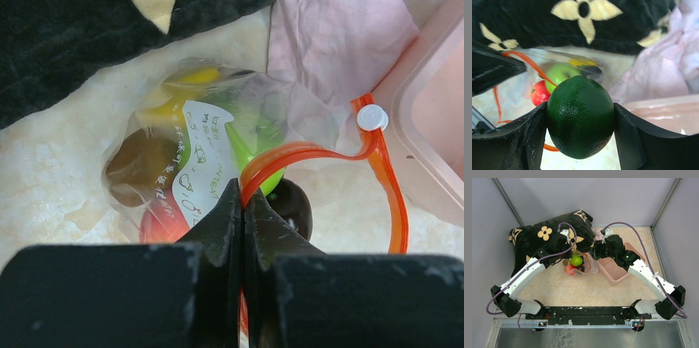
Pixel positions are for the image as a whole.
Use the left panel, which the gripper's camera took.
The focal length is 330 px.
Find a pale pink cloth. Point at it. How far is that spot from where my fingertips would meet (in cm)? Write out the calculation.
Where the fingertips would meet: at (245, 189), depth ~ 14.9 cm
Pale pink cloth: at (340, 20), depth ~ 33.3 cm
Forward = object depth - fingertip depth = 33.3 - 14.9 = 18.4 cm
Right of the fingertips ~ 9.8 cm
Down from the fingertips ~ -14.8 cm
Distance = sqrt(forward**2 + right**2 + down**2) = sqrt(18.4**2 + 9.8**2 + (-14.8)**2) = 25.6 cm
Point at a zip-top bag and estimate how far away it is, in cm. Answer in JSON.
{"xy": [198, 155], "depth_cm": 20.2}
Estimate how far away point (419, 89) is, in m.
0.267
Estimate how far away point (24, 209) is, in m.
0.334
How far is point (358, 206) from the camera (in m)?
0.413
